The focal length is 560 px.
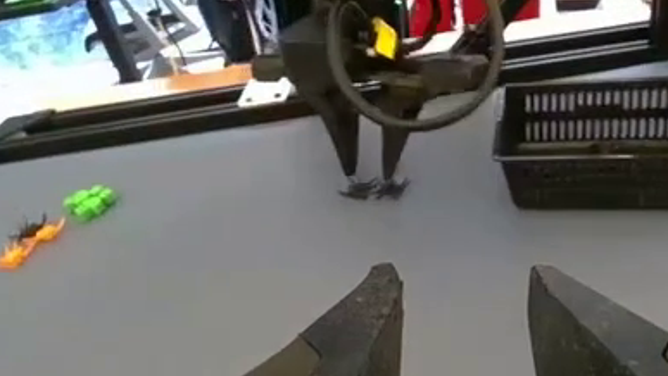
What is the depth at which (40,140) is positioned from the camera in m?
0.63

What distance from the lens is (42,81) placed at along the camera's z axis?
10.566 ft

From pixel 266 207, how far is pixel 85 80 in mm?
3049

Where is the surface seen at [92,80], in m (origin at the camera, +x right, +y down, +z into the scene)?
(-1.280, -0.576, 3.171)

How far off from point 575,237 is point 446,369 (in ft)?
0.44

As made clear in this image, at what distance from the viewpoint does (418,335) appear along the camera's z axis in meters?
0.33

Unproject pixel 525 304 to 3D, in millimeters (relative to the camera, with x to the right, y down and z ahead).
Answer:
(115, 70, 324)

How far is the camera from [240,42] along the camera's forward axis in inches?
116.78

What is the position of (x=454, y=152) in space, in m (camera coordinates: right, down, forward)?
(0.105, -0.030, 0.474)

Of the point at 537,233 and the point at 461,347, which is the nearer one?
the point at 461,347

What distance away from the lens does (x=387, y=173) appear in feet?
1.44

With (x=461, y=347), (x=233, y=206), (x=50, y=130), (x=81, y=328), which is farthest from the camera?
(x=50, y=130)

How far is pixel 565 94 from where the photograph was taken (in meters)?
0.43

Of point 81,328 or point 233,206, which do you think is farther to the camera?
point 233,206

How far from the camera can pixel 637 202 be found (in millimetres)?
362

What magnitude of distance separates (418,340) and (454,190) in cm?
14.7

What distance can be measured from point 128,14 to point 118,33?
0.14 meters

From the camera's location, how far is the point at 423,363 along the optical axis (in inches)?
12.12

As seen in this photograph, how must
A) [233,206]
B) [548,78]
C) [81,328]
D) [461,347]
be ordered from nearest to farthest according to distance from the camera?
[461,347]
[81,328]
[233,206]
[548,78]

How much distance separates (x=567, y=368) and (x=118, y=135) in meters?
0.61

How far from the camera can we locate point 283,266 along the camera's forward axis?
15.80 inches

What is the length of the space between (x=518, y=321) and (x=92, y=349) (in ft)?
0.89

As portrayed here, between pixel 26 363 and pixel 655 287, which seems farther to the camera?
pixel 26 363
